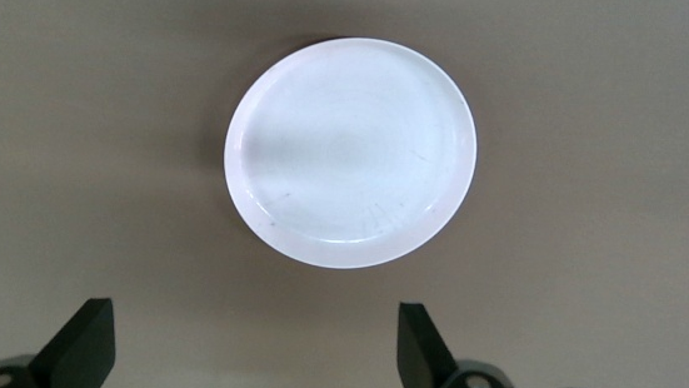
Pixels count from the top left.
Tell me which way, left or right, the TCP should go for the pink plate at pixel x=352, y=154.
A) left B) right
B) right
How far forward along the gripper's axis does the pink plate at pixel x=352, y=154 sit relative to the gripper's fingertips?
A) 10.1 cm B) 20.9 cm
B) 20.9 cm
